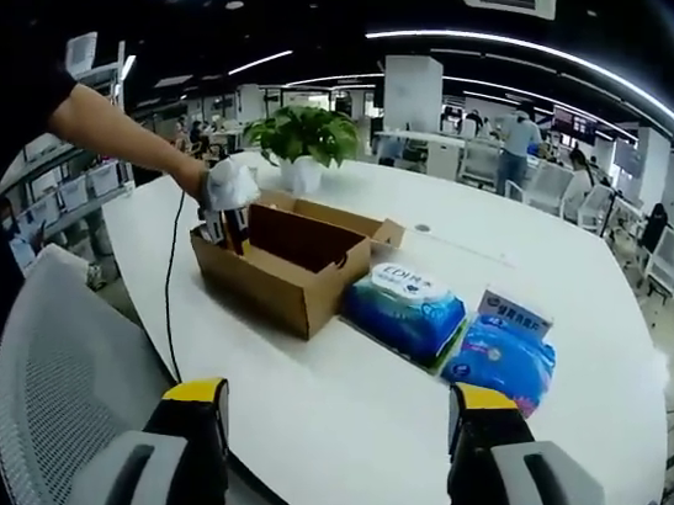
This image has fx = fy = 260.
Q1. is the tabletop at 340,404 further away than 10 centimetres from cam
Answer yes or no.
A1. yes

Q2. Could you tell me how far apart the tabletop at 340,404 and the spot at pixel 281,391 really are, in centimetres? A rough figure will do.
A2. 7

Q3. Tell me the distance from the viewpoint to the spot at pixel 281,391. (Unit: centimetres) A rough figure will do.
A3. 26

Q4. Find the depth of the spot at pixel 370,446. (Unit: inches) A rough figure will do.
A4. 8

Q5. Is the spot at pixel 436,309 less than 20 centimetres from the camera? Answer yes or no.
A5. no

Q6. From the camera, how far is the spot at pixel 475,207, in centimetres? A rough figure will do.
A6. 79

